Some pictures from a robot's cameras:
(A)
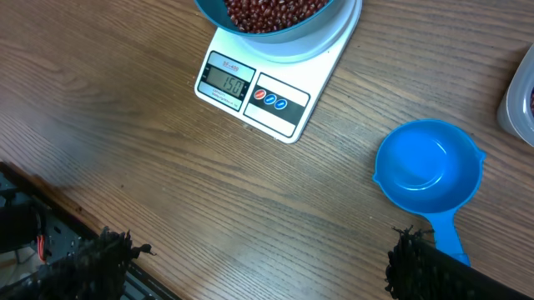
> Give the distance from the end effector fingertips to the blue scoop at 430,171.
Something like 257 mm.
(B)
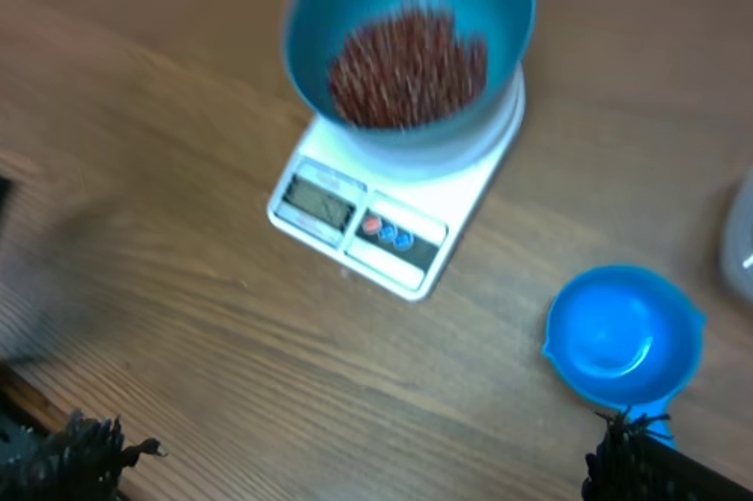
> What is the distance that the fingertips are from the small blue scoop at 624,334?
approx 304 mm
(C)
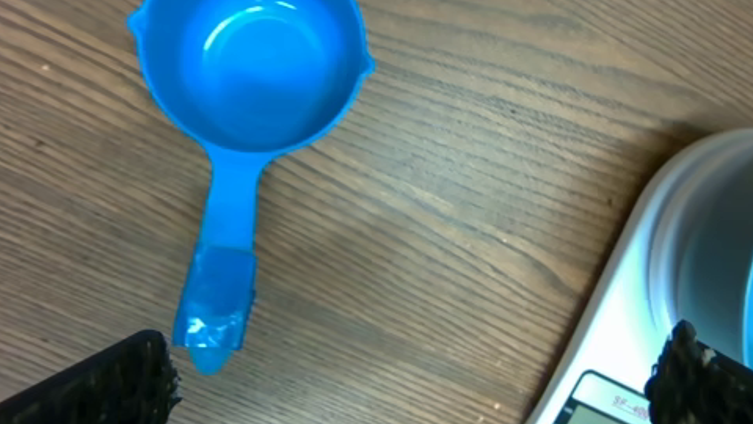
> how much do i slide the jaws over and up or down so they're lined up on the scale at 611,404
I'd say 95 mm to the right and 142 mm down.
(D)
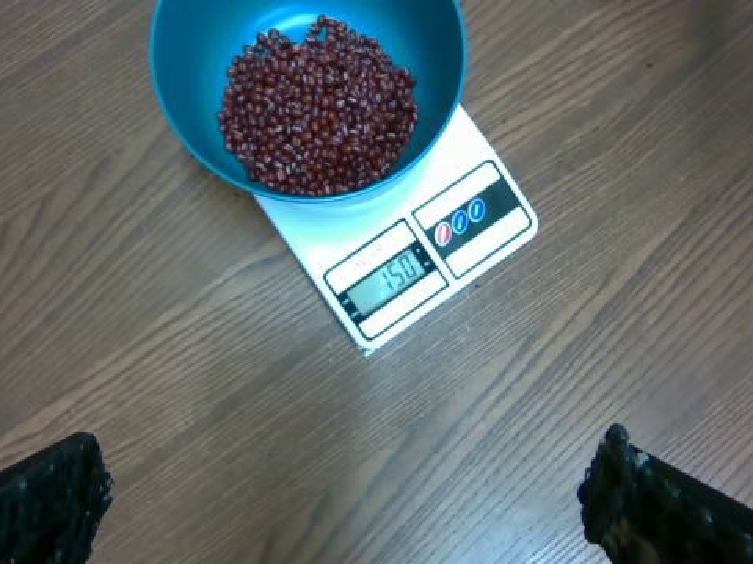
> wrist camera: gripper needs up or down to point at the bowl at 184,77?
Go up to aim at the bowl at 184,77.
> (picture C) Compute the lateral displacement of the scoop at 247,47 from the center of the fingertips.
Best guess: 84 mm to the left.
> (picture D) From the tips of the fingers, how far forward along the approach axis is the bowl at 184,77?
The bowl at 184,77 is 244 mm ahead.
